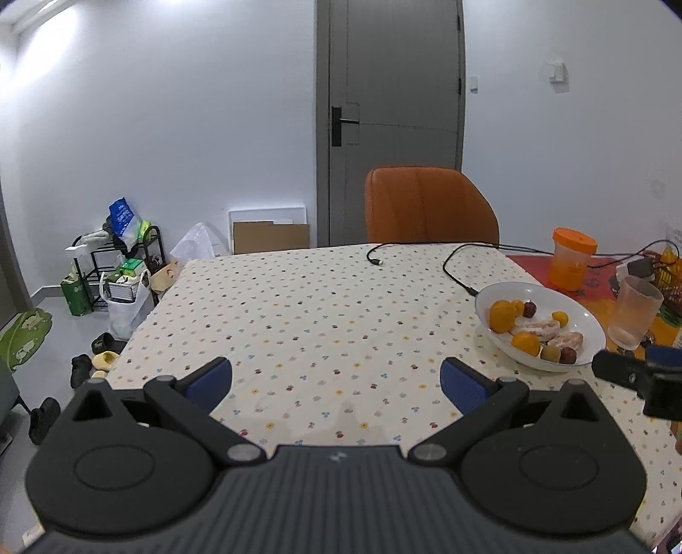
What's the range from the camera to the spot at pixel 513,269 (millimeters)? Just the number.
583
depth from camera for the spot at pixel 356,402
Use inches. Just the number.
11.9
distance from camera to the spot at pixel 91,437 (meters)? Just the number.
0.051
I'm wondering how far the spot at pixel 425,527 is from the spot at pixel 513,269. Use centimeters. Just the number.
64.8
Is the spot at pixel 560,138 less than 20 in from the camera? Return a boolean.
False
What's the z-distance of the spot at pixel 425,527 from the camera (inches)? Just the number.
1.5
